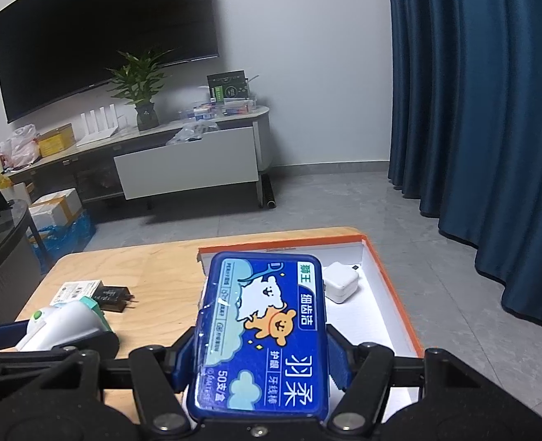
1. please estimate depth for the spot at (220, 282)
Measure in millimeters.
About 134 millimetres
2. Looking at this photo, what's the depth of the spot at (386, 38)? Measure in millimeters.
About 1365 millimetres
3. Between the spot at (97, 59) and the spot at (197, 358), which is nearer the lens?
The spot at (197, 358)
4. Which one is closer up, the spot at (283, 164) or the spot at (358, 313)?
The spot at (358, 313)
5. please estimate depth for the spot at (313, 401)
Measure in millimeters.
About 97 millimetres
